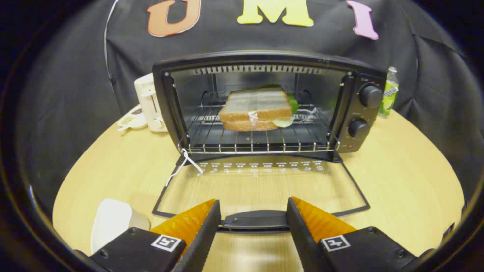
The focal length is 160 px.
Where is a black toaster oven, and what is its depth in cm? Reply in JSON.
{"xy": [354, 82], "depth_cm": 17.2}
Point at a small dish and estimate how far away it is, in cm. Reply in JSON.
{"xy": [131, 120], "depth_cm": 39.3}
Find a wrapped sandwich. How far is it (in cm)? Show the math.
Location: (255, 108)
Edges: (218, 114), (291, 106)
Apparent span = sqrt((291 - 218)^2 + (114 - 106)^2) = 73 px
Real span: about 10.1 cm
Depth = focal length * real span / apparent span = 160 * 10.1 / 73 = 22.1 cm
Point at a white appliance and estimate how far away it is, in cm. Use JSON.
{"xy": [148, 103], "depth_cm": 28.1}
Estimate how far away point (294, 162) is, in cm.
27.0
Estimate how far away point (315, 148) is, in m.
0.257
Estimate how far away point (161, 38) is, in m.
0.475
